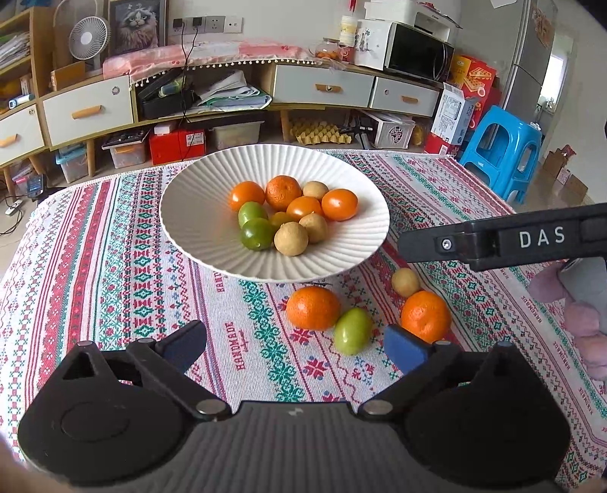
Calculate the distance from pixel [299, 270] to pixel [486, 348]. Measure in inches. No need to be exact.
around 7 inches
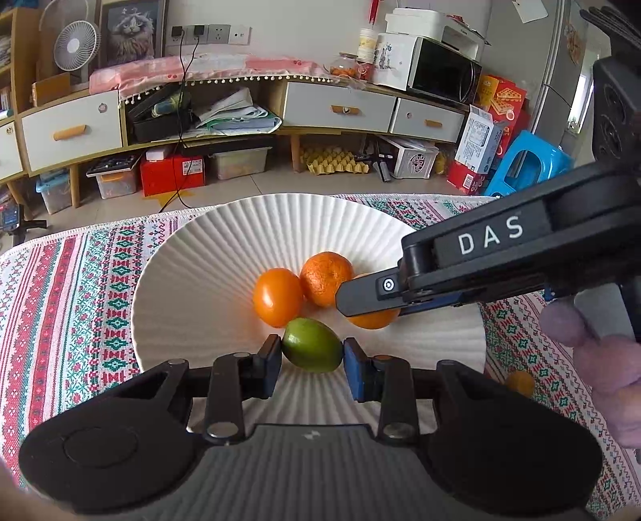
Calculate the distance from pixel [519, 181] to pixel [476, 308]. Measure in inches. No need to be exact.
around 63 inches
